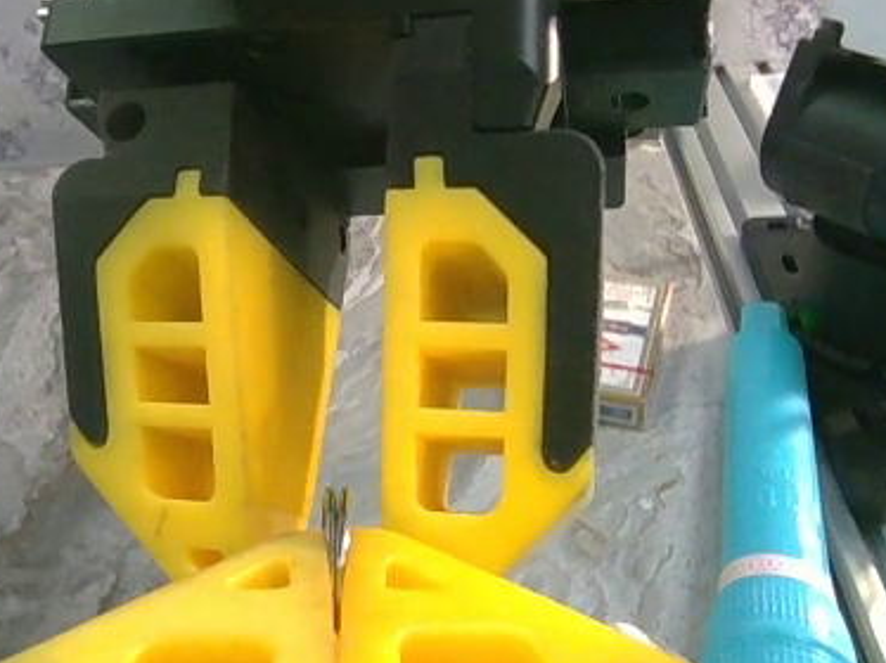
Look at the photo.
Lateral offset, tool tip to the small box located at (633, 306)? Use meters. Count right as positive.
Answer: 0.148
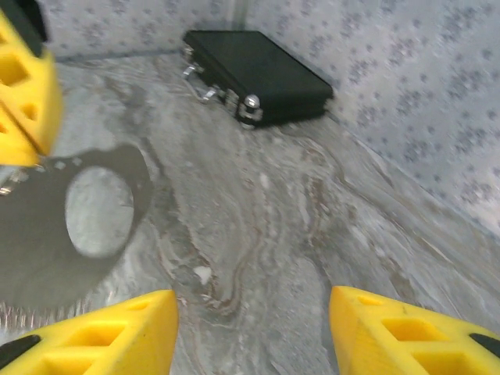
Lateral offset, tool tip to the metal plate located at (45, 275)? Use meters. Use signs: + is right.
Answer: -0.201
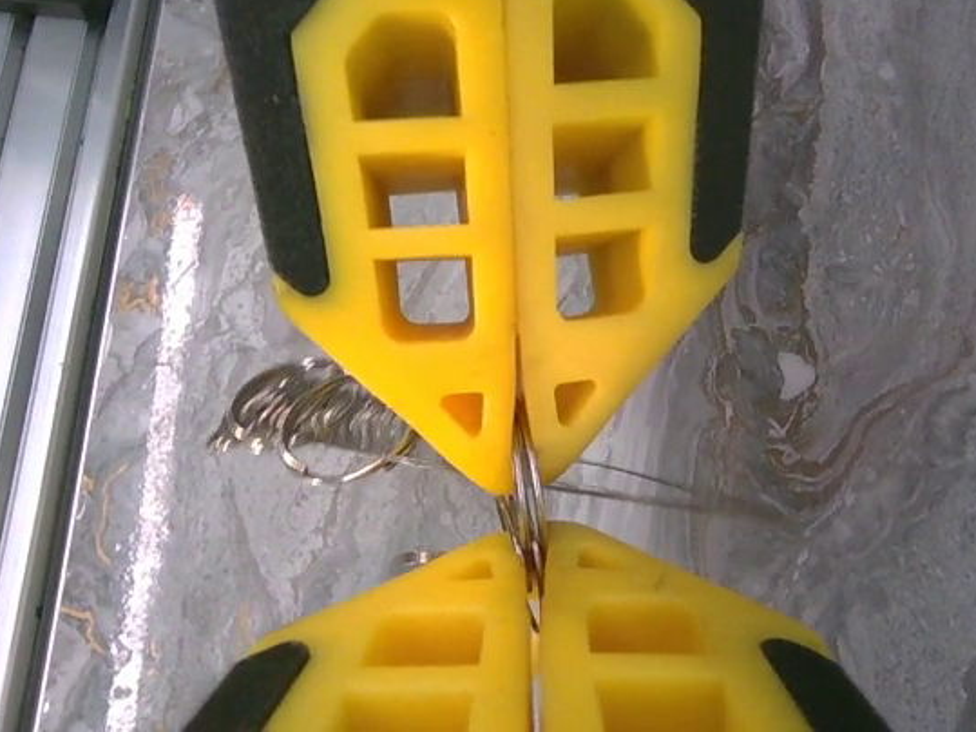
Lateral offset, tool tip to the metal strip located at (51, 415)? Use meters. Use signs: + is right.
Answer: -0.182
